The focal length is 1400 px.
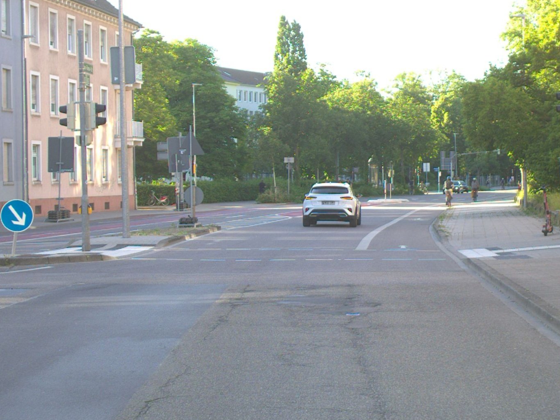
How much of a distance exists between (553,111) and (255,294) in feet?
121

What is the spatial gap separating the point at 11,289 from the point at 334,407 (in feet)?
36.3

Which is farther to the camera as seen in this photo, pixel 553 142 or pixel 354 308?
pixel 553 142

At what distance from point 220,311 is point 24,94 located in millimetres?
51213

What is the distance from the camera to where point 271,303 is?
1760 centimetres

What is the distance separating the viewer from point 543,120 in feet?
172

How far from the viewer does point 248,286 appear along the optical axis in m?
20.1

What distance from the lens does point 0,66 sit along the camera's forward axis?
207 ft

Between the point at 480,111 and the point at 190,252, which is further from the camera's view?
the point at 480,111

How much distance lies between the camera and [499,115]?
5256cm

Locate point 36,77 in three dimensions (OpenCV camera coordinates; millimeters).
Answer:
(-11584, -6270, 66669)

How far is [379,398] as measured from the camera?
395 inches

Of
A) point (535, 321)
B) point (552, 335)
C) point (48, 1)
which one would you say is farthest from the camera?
point (48, 1)

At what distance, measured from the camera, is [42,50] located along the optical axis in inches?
2698

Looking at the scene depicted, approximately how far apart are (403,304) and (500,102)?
3553cm

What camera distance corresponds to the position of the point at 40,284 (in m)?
20.3

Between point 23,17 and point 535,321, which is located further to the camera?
point 23,17

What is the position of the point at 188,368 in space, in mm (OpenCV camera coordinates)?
(-745, 1284, 11455)

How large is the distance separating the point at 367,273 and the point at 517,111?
3092 cm

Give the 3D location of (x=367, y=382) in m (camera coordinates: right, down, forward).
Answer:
(0.68, 1.32, 10.80)

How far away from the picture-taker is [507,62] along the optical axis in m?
57.5

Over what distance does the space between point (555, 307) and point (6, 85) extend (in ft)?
167

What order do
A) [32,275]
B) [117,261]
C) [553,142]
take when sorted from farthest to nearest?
[553,142] > [117,261] > [32,275]
